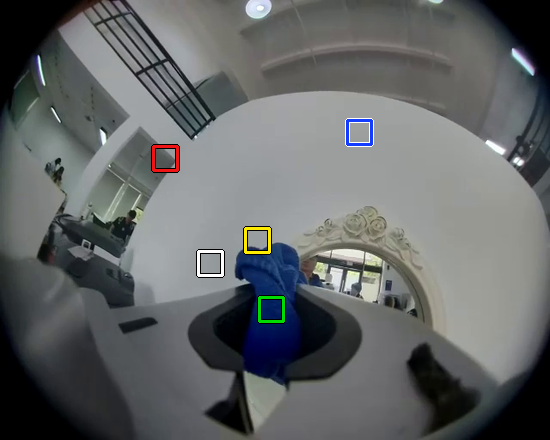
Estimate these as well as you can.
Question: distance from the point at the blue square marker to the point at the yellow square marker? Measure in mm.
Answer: ~665 mm

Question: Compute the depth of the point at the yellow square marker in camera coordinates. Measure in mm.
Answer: 415 mm from the camera.

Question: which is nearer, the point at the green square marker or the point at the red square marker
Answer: the point at the green square marker

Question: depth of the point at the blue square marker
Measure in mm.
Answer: Somewhere near 491 mm.

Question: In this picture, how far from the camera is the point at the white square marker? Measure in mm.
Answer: 439 mm from the camera.

